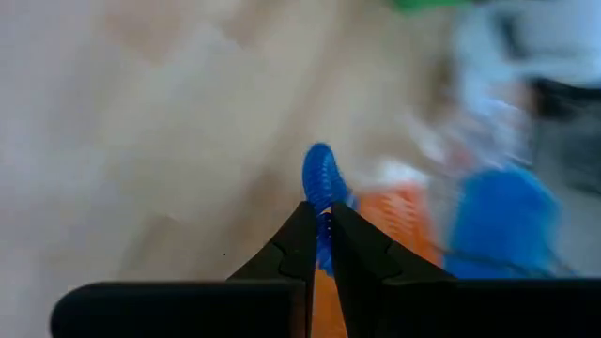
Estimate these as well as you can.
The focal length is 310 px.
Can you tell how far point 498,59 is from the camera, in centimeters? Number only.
38.7
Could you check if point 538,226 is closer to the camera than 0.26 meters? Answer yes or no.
no
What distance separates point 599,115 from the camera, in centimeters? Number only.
52.9
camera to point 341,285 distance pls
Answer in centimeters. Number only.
9.0
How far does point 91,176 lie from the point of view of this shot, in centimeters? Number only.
17.5
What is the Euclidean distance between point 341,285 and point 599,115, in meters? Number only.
0.687
